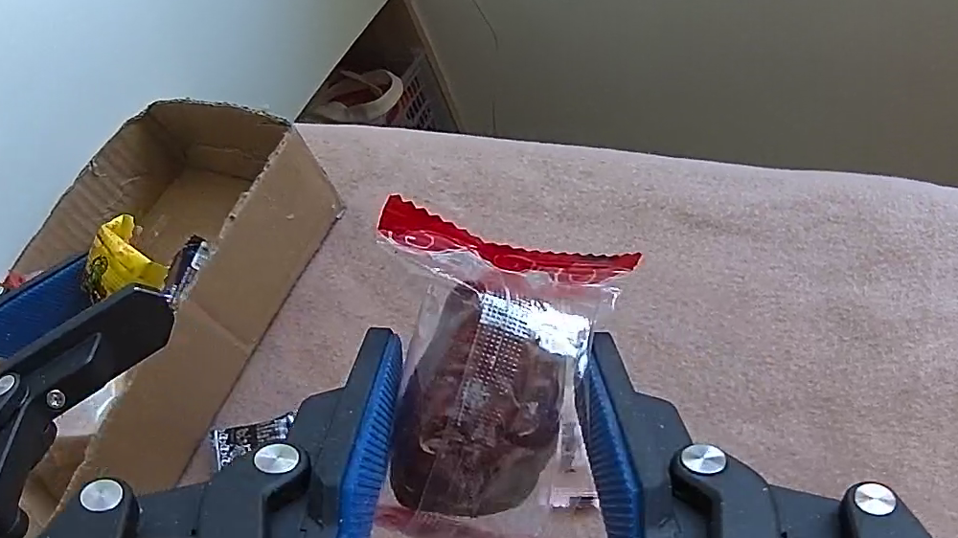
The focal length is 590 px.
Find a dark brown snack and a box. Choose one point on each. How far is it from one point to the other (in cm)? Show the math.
Dark brown snack: at (480, 407), depth ≈ 10.3 cm
Box: at (188, 187), depth ≈ 37.2 cm
Gap in the image plane ≈ 20.6 cm
Depth gap = 37.2 - 10.3 = 26.9 cm
Total distance = √(gap in the image plane² + depth gap²) = √(20.6² + 26.9²) = 33.9 cm
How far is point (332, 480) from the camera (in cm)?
7.4
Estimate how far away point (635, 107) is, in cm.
76.9
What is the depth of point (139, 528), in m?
0.063
